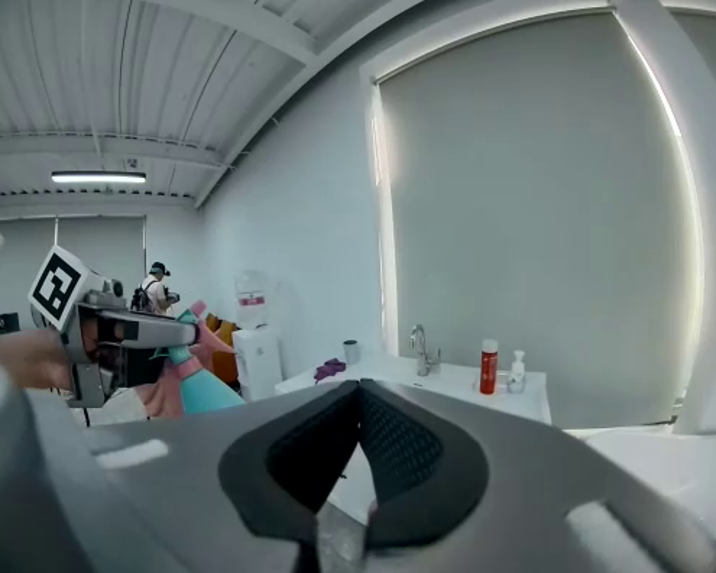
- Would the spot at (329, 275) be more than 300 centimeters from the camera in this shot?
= no
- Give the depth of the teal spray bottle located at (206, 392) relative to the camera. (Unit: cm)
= 20.5
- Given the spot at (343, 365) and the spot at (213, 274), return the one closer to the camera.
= spot at (343, 365)
